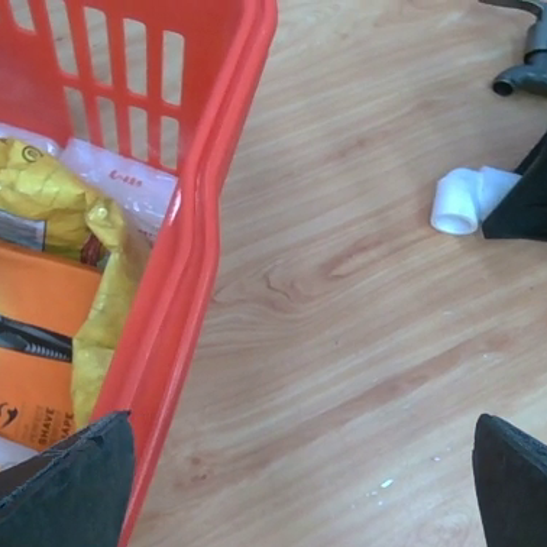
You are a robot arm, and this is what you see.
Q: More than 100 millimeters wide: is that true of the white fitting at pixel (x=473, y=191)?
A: no
